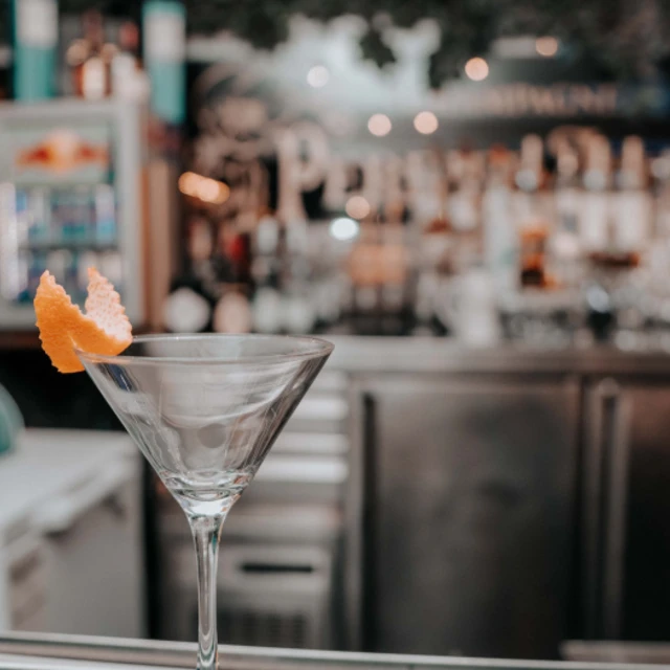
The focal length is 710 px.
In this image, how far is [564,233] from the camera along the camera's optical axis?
281cm

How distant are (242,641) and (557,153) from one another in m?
2.14

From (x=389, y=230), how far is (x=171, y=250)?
0.87m

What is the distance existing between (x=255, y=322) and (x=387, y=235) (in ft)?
2.22

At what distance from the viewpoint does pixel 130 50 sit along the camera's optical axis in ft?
9.30

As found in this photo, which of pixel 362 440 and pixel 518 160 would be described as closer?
pixel 362 440

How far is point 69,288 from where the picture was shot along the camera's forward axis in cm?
260

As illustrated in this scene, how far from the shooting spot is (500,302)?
2.68m

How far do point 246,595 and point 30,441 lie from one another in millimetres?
903

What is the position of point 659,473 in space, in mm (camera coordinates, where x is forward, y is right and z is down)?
(2201, 998, 427)

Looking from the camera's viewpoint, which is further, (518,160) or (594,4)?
(518,160)

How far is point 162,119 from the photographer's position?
272 cm

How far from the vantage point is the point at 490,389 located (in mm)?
2230

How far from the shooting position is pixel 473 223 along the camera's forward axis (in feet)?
9.31

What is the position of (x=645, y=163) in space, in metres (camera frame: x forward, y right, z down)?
(2.82, 1.23, -0.68)

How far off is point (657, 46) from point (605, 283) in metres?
0.85

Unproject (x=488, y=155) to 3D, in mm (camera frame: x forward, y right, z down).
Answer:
(2867, 615, -720)

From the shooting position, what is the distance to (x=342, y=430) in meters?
2.29

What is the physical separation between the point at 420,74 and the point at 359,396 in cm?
137

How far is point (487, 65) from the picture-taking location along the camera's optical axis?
285cm

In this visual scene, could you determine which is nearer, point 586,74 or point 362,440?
point 362,440
